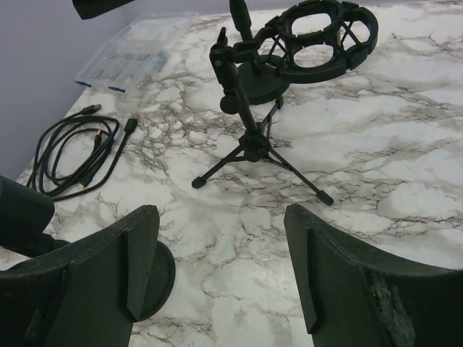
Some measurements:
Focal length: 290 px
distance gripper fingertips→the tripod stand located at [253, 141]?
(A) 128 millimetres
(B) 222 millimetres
B
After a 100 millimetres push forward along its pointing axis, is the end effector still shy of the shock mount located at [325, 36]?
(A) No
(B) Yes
B
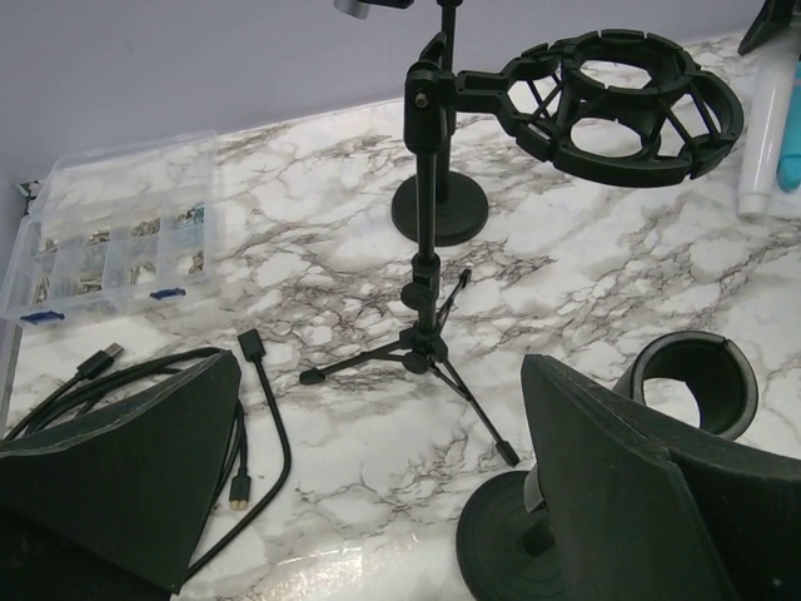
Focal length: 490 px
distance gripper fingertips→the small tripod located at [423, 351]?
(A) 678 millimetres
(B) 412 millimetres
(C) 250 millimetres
C
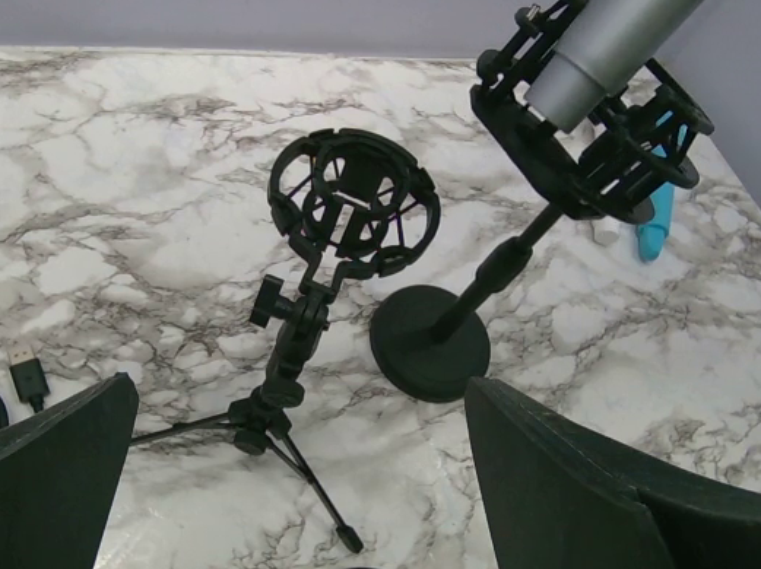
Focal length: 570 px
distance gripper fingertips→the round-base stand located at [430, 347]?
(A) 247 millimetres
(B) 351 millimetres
B
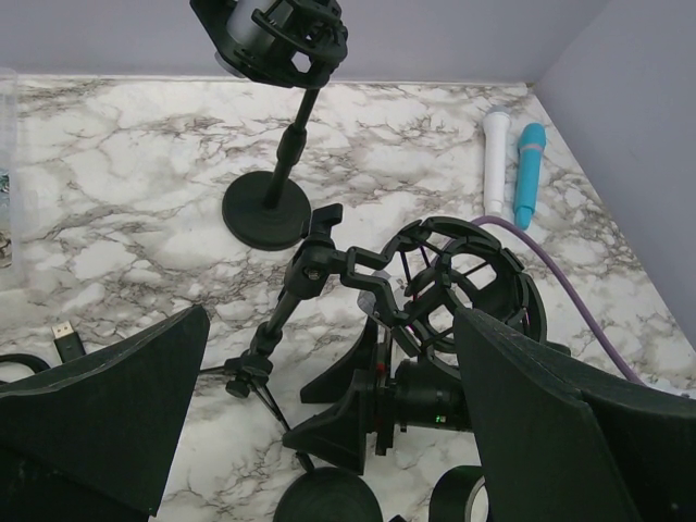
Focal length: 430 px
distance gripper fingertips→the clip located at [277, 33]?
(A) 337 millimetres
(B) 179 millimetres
B
